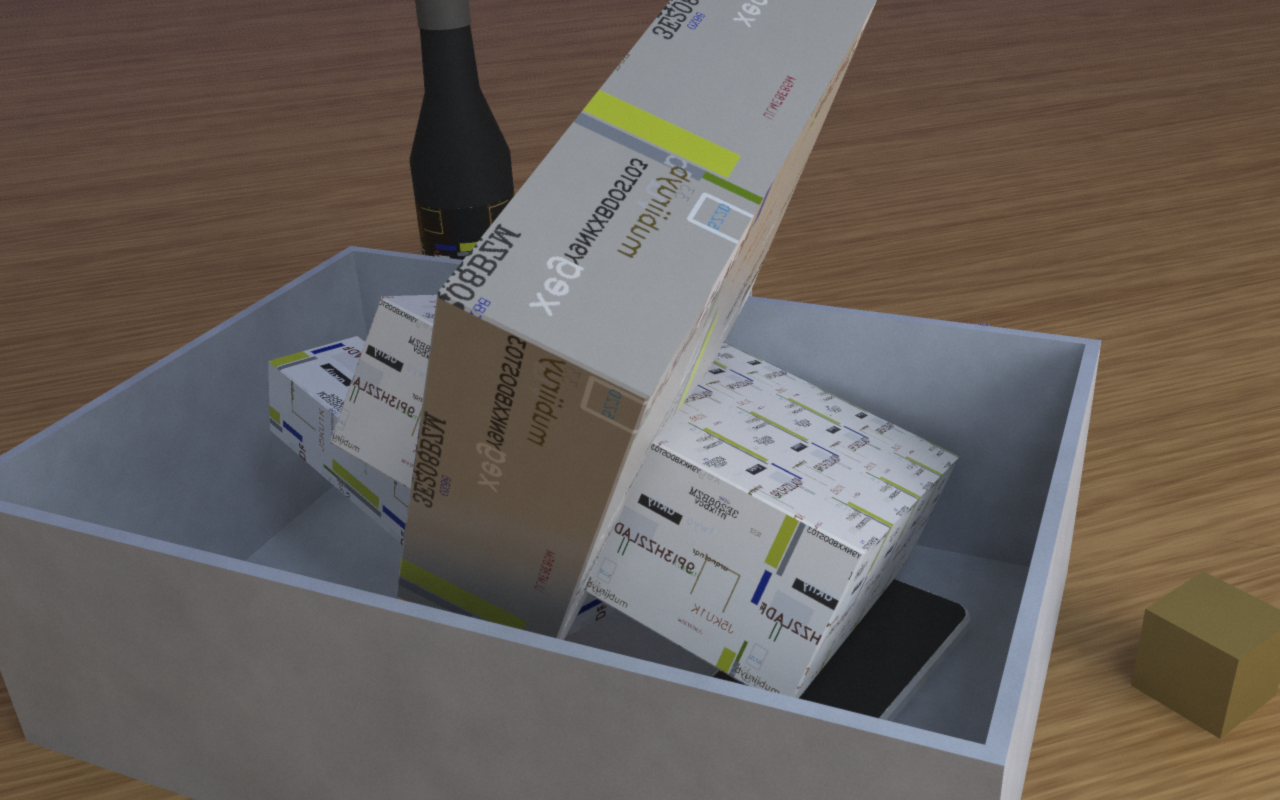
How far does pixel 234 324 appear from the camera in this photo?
57.4 centimetres

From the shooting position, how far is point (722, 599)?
37.8cm

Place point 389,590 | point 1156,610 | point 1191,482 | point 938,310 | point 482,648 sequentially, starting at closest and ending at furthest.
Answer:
point 482,648 → point 1156,610 → point 389,590 → point 1191,482 → point 938,310

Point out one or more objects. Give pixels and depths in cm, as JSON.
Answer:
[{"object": "box", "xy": [608, 300], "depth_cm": 30.8}]

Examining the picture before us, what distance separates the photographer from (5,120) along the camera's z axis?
1408 mm

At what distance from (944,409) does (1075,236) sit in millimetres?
457

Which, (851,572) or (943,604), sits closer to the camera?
(851,572)

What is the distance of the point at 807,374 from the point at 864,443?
0.083 m

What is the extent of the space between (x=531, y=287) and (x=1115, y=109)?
1102mm

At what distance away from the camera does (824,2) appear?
16.17 inches

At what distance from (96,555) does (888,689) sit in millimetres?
302

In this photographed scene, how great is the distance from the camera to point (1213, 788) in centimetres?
45.4

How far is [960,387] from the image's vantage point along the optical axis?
21.50 inches

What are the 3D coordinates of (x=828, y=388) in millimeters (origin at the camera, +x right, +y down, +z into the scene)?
(88, -5, 573)

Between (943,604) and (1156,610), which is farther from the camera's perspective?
(943,604)

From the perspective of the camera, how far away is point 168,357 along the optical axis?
0.543 meters

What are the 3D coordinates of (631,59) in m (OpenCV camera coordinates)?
(-0.003, -0.102, 0.369)

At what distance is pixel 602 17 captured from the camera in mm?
1780
